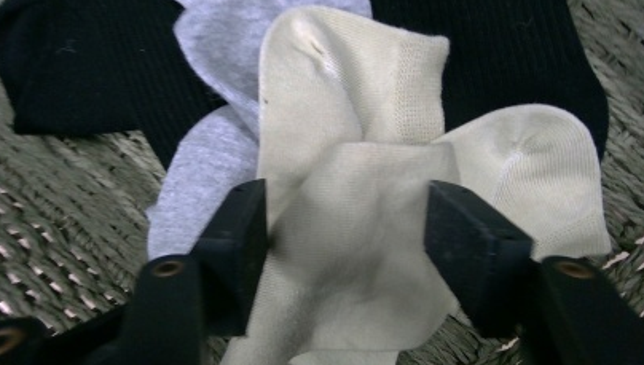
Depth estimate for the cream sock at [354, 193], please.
8.5 cm
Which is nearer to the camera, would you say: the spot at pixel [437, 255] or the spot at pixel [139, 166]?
the spot at pixel [437, 255]
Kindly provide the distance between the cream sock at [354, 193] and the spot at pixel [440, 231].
2.3 cm
